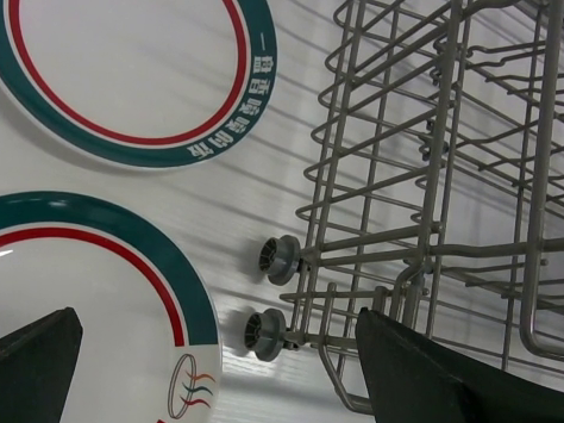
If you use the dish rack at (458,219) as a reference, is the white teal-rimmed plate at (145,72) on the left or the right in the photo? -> Left
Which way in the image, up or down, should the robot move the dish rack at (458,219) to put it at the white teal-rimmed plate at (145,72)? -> Up
